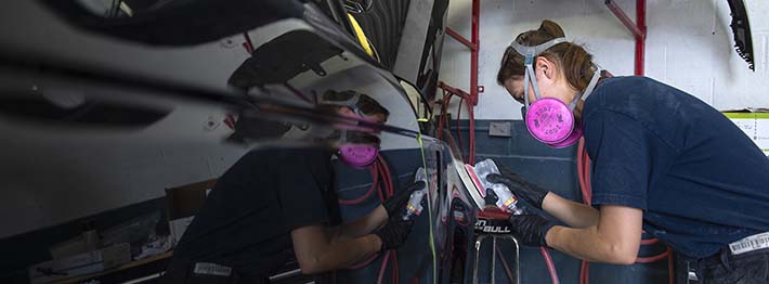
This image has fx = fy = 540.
Between the black nitrile glove at (518,185) and the respirator mask at (550,110), the one more in the foreground is the respirator mask.
